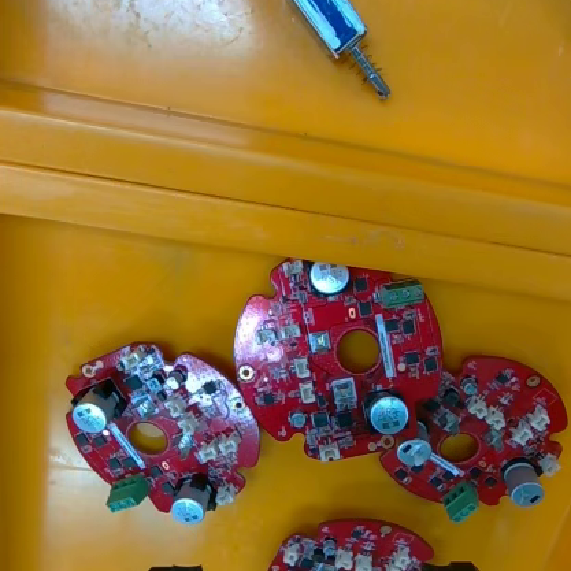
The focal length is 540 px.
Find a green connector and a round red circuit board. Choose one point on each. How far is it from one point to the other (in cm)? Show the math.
Green connector: pixel (464, 500), depth: about 27.3 cm
Round red circuit board: pixel (503, 412), depth: about 25.5 cm
Offset in the image plane: about 4.9 cm
Depth offset = 27.3 - 25.5 = 1.8 cm
Distance = sqrt(offset in the image plane^2 + depth offset^2) = sqrt(4.9^2 + 1.8^2) = 5.2 cm
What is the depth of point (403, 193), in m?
0.165
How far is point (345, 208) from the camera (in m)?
0.165
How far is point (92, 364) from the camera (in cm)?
24.1
